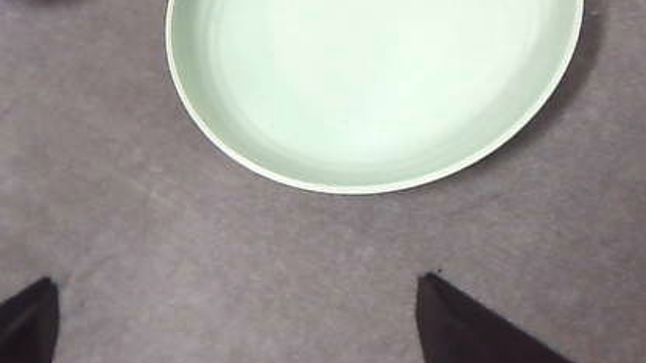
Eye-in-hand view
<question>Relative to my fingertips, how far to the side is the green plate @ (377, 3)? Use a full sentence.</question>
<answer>The lateral move that lines the hand up with the green plate @ (377, 3) is 7.3 cm right.</answer>
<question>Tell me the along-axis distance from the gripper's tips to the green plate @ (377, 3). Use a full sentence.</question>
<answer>Counting only the direction the gripper points, the green plate @ (377, 3) is ahead of the jaw tips by 26.0 cm.</answer>
